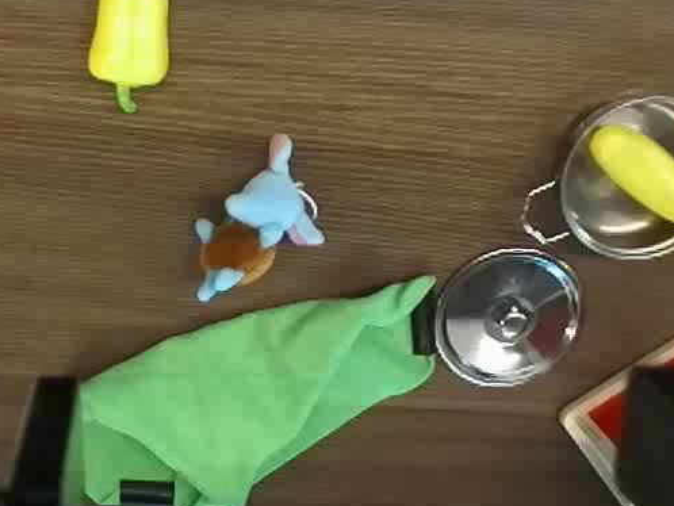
For someone behind the camera facing the same way, is the lid on their right-hand side?
a) no b) yes
b
If we cropped this photo down to only its left half, would the lid still be in it?
a) yes b) no
b
If this photo were printed on thin paper and viewed from the front, which side would the green towel located at [203, 414] be on, left or right?
a) right b) left
b
